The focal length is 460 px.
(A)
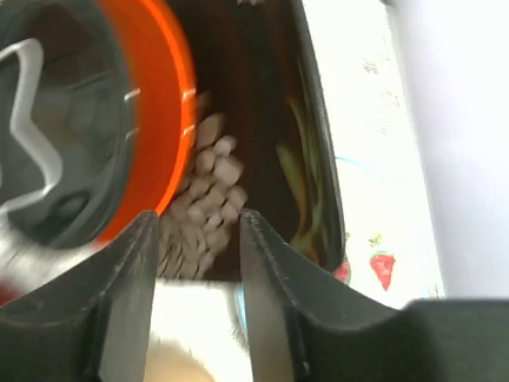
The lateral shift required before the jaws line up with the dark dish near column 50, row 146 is 80 mm left.
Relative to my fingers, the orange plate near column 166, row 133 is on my left.
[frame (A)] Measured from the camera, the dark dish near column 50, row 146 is 244 mm away.
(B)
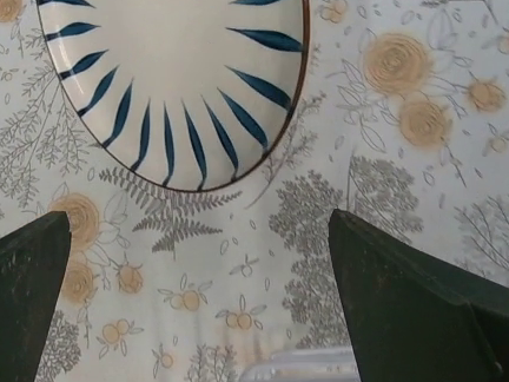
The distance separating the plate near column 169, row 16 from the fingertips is 144 mm.
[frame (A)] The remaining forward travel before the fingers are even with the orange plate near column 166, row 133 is 74 mm.
